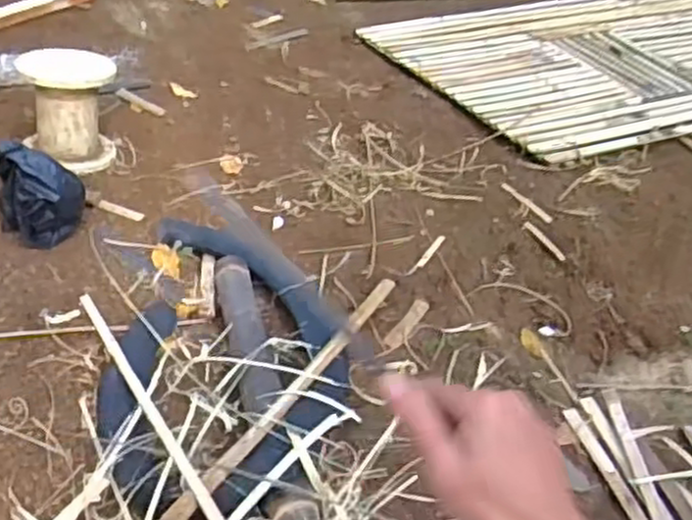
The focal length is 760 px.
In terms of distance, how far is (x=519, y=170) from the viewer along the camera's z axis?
1.837 metres

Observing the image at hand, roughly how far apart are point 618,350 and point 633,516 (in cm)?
36.3

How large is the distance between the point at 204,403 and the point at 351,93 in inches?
47.63

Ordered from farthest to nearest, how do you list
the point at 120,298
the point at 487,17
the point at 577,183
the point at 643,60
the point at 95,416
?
the point at 487,17 → the point at 643,60 → the point at 577,183 → the point at 120,298 → the point at 95,416

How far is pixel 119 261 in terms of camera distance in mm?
1322

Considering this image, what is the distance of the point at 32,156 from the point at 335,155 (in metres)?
0.727

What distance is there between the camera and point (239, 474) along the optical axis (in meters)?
0.917

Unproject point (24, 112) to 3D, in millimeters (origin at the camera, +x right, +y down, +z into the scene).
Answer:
(-769, -353, 1773)

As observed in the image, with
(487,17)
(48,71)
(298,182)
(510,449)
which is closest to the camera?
(510,449)

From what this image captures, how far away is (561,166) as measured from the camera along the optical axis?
1.862 metres

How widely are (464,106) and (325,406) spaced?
4.215 ft

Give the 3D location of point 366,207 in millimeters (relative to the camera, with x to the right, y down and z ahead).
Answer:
(40, -110, 1617)

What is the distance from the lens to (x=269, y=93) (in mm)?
2043

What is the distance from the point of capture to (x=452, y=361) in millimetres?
1269

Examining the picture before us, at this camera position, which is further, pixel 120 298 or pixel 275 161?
pixel 275 161

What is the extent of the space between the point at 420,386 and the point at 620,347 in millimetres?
1019

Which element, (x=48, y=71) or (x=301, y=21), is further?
(x=301, y=21)

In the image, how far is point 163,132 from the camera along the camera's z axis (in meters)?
1.784

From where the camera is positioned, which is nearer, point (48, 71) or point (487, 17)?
point (48, 71)

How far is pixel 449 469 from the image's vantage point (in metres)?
0.443

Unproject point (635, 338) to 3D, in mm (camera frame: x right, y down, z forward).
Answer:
(509, 140, 1401)

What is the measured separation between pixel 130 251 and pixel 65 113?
36.7cm

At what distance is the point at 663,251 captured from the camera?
167.6 centimetres
